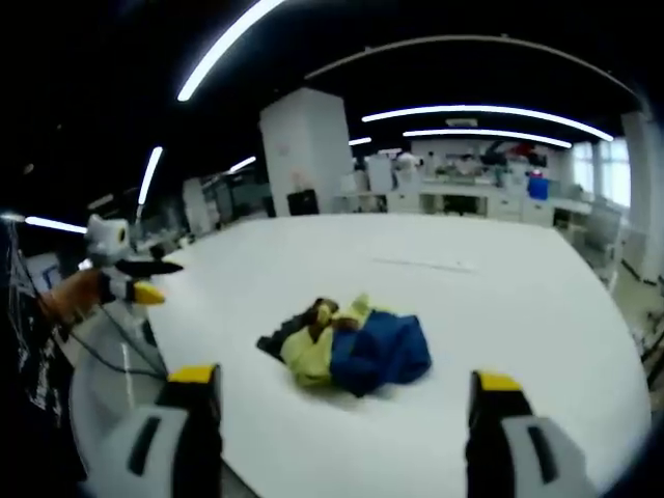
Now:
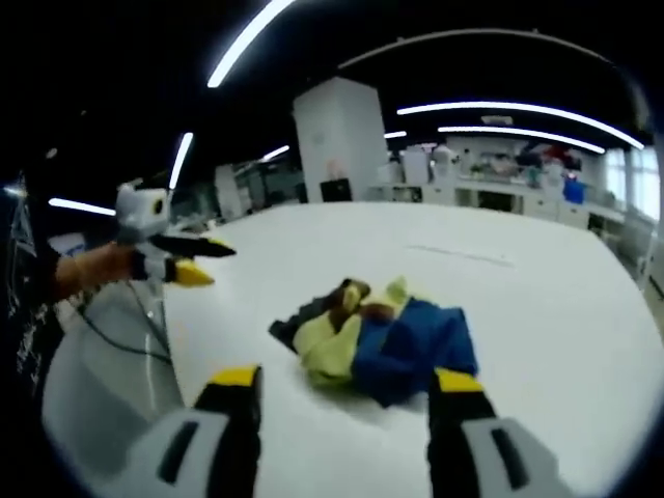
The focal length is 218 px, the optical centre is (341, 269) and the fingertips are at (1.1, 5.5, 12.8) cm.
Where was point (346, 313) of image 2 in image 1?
[321, 327]
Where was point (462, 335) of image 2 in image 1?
[416, 338]
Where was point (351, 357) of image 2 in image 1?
[328, 360]
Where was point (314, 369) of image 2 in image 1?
[301, 374]
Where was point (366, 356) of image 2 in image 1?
[340, 358]
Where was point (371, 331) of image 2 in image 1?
[342, 339]
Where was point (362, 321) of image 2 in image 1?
[334, 332]
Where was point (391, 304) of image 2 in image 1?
[356, 317]
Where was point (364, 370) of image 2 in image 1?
[339, 370]
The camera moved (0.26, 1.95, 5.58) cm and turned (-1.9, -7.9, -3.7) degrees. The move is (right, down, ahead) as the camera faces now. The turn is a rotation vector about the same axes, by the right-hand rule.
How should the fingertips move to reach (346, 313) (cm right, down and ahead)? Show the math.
In image 1: (321, 327)
Lens distortion: small
Without the rotation = (321, 327) rotated by (1.9, 7.9, 3.7) degrees = (348, 319)
Parallax in y = 319 - 313 = 6 px, too small to triangulate
Depth ~ 22.1 cm
Right of the camera = (x - centre x) * depth / focal length = (346 - 341) * 22.1 / 218 = 0.5 cm
Down from the camera = (y - centre y) * depth / focal length = (313 - 269) * 22.1 / 218 = 4.5 cm
From the fingertips = (right, down, depth) - fingertips = (0.5, 4.5, 22.1) - (1.1, 5.5, 12.8) = (-0.6, -1.0, 9.3) cm
Would the fingertips close on that exact spot? no
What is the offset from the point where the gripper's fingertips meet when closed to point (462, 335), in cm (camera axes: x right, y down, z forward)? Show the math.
In image 1: (416, 338)
Lens distortion: too large to triangulate
Depth ~ 19.9 cm
Right of the camera ~ 12.9 cm
Down from the camera ~ 7.1 cm
From the fingertips = (right, down, depth) - fingertips = (12.9, 7.1, 19.9) - (1.1, 5.5, 12.8) = (11.8, 1.6, 7.1) cm
Would the fingertips close on that exact spot? no
